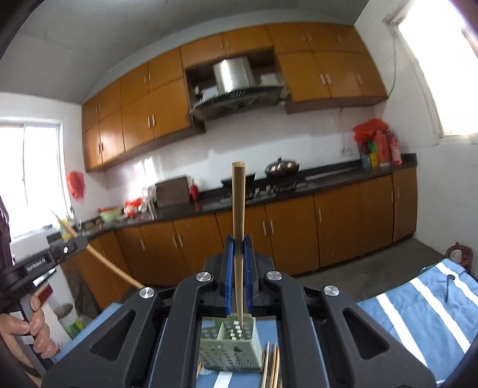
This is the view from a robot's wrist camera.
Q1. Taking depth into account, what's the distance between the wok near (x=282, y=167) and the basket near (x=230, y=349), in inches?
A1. Approx. 56.0 inches

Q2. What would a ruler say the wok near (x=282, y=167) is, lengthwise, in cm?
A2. Approx. 29.6 centimeters

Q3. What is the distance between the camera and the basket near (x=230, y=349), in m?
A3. Approx. 0.228 meters

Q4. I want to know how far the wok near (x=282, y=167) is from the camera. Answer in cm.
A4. Approx. 150.9 centimeters

